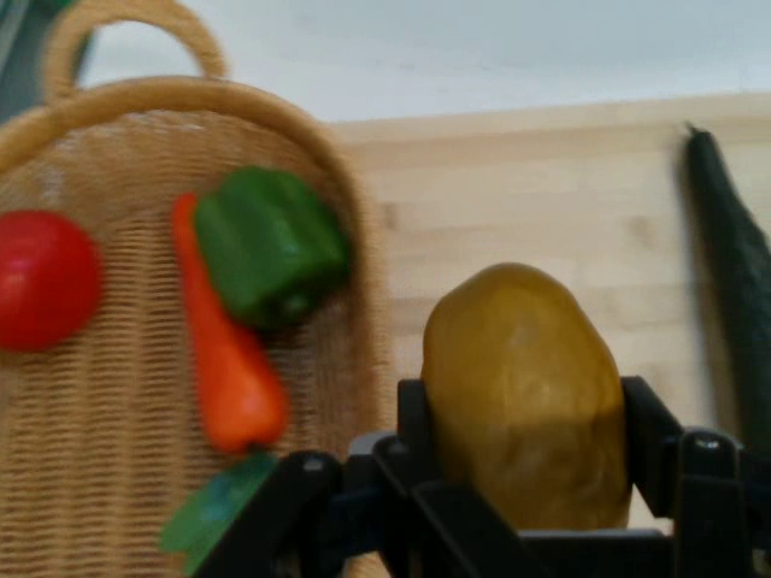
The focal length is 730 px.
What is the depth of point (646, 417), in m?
0.16
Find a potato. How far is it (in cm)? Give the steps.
Position in the image: (528, 397)
Opposite edges: (430, 405), (622, 391)
Span in pixels = √((622 − 430)² + (405 − 391)²) = 193 px
Actual span ≈ 4.4 cm
Distance = focal length × actual span ÷ span in pixels = 730 × 4.4 ÷ 193 = 16.6 cm
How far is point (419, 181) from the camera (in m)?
0.47
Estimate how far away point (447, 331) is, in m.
0.18
